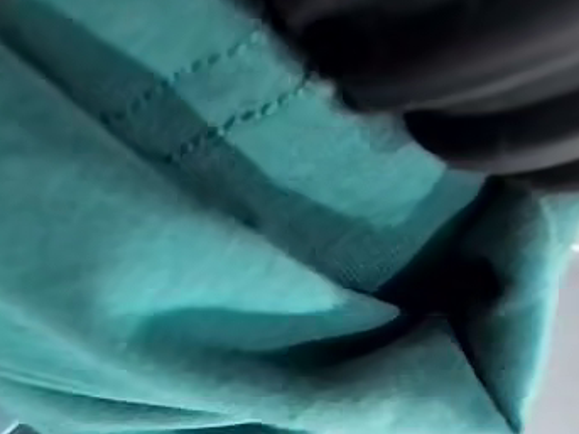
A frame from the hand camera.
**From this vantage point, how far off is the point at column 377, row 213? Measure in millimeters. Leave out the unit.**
75

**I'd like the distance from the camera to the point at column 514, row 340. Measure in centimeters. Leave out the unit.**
7.3

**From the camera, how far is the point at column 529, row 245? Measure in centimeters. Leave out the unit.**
7.2

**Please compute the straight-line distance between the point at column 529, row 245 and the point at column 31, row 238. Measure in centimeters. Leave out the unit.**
6.6

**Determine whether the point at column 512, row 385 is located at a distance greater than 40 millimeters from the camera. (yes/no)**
yes

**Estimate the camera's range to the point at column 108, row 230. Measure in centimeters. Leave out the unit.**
6.2

